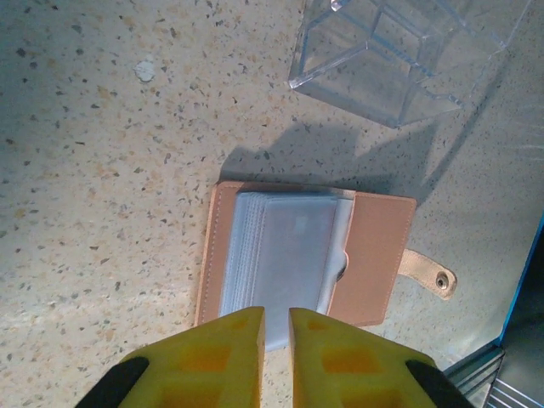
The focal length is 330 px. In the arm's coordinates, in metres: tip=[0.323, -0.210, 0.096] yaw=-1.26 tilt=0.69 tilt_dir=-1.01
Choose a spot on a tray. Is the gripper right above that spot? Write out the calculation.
Tray: at (400, 59)
Spot straight below the gripper: (166, 232)
Offset right in the image ≈ 0.170 m
Offset up in the image ≈ 0.084 m
Image right, in the arm's axes = (cos(yaw), sin(yaw)) = (cos(-1.26), sin(-1.26)) = (0.306, -0.952)
Image up, in the arm's axes = (-sin(yaw), cos(yaw)) = (0.952, 0.306)
Move = offset right × image right + offset up × image up = 0.170 × (0.306, -0.952) + 0.084 × (0.952, 0.306) = (0.132, -0.136) m
New position = tip + move = (0.323, -0.210) + (0.132, -0.136) = (0.455, -0.346) m
Distance to move = √(0.132² + (-0.136)²) = 0.190 m
Lined up (within 0.02 m)? 0.190 ≥ 0.02, so no
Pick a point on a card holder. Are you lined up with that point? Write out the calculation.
Card holder: at (378, 256)
Spot straight below the gripper: (166, 232)
Offset right in the image ≈ 0.144 m
Offset up in the image ≈ -0.049 m
Image right, in the arm's axes = (cos(yaw), sin(yaw)) = (cos(-1.26), sin(-1.26)) = (0.306, -0.952)
Image up, in the arm's axes = (-sin(yaw), cos(yaw)) = (0.952, 0.306)
Move = offset right × image right + offset up × image up = 0.144 × (0.306, -0.952) + (-0.049) × (0.952, 0.306) = (-0.003, -0.152) m
New position = tip + move = (0.323, -0.210) + (-0.003, -0.152) = (0.320, -0.362) m
Distance to move = √((-0.003)² + (-0.152)²) = 0.152 m
Lined up (within 0.02 m)? 0.152 ≥ 0.02, so no
